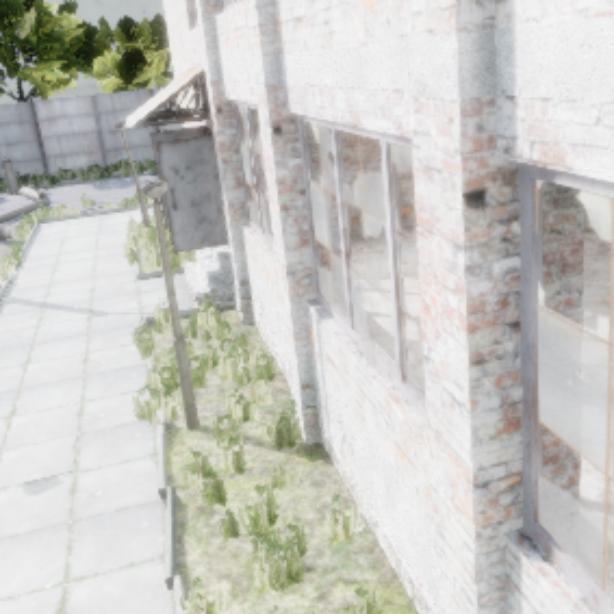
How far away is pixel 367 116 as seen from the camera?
5036 mm

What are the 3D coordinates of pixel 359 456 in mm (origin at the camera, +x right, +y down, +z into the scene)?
(538, 1496, 7174)

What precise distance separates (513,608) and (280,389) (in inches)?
250

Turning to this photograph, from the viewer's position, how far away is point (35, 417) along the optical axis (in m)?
10.3

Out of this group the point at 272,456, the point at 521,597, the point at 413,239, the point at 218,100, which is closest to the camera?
the point at 521,597

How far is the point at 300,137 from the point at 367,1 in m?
3.01

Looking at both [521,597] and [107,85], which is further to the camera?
[107,85]

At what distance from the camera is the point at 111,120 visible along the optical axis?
35335mm

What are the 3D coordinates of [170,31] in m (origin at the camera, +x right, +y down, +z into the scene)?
(-3.83, -7.81, 19.15)

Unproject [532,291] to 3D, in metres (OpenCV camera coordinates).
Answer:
(1.16, -0.09, 3.54)

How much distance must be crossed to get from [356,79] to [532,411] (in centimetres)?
277

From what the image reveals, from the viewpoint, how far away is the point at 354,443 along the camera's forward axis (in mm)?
7249

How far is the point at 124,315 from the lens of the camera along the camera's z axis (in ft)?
46.4

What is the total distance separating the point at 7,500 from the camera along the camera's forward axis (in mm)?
8427

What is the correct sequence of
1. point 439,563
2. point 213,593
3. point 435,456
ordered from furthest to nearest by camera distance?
1. point 213,593
2. point 439,563
3. point 435,456

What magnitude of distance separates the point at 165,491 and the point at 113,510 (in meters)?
0.60

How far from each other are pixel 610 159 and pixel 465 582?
287cm

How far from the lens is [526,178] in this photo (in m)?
3.37

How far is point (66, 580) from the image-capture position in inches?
277

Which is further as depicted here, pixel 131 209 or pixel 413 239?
pixel 131 209

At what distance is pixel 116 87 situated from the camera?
4163 centimetres

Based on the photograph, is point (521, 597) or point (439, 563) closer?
point (521, 597)

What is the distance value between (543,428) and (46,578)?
17.6 ft
